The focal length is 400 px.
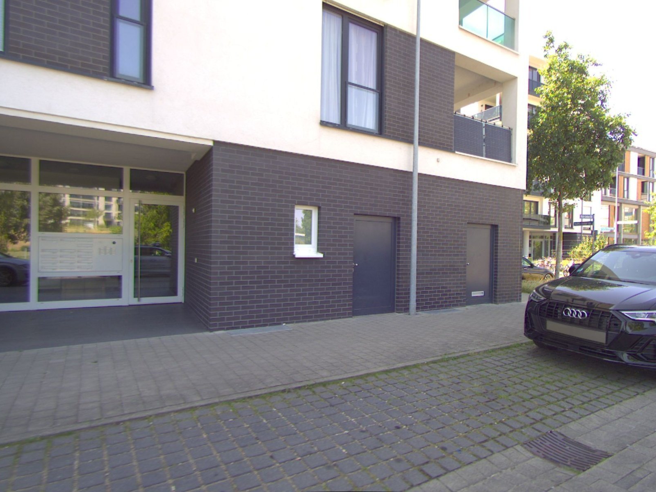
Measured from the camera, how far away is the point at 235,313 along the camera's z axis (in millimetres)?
6888

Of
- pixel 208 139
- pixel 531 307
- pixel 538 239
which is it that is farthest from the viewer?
pixel 538 239

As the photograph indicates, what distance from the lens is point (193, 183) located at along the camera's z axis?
8.05 metres

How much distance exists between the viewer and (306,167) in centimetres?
750

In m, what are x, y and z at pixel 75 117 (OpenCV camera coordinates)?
(-3.42, -1.68, 5.76)

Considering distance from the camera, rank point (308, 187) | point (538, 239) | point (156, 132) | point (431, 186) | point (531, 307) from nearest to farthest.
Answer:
point (531, 307), point (156, 132), point (308, 187), point (431, 186), point (538, 239)

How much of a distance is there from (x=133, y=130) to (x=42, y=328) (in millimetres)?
4978

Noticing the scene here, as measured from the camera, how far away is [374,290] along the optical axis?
8398 millimetres

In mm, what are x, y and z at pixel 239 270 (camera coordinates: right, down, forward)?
(-1480, 392, 6894)

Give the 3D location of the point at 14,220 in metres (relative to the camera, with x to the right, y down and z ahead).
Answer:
(-9.94, -0.77, 13.59)

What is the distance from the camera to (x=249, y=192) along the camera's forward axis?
22.9 feet

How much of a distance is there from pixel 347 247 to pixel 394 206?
147cm

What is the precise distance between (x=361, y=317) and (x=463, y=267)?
3427 millimetres

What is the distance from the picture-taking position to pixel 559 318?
495cm

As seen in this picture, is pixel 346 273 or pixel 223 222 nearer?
pixel 223 222

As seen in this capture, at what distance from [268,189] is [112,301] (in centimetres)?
470

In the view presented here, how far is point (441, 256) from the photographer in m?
9.33

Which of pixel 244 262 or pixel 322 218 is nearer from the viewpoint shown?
pixel 244 262

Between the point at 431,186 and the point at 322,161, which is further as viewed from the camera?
the point at 431,186

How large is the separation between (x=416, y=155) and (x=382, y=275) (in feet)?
8.75

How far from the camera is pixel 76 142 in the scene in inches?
295

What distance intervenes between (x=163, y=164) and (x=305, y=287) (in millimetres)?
4453

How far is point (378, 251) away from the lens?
8552 mm
